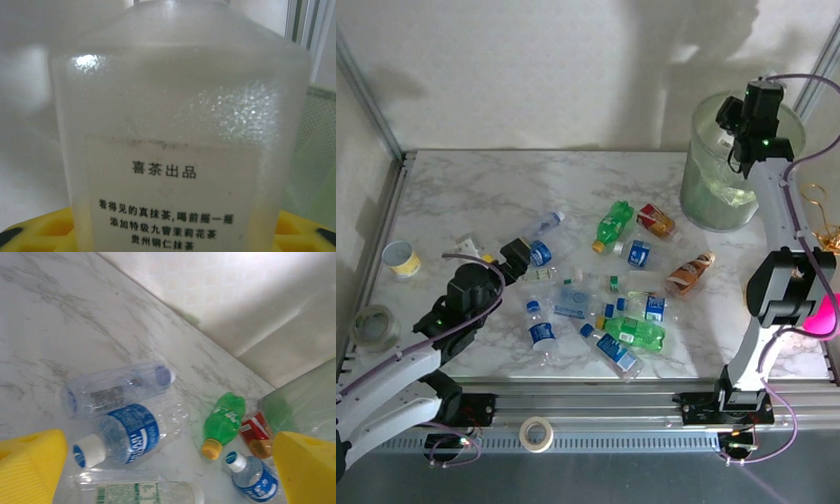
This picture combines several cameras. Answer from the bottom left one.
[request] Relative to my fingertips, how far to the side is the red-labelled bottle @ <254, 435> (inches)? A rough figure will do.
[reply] 7 inches right
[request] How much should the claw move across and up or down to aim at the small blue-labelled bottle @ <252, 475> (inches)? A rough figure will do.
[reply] 5 inches right / 9 inches down
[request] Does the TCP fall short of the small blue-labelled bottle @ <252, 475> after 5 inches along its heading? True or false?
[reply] true
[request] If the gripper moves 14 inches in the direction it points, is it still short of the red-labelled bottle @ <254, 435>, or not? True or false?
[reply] false
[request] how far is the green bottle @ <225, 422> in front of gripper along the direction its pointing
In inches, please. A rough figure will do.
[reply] roughly 8 inches
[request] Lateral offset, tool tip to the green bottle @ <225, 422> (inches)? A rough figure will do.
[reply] 4 inches right
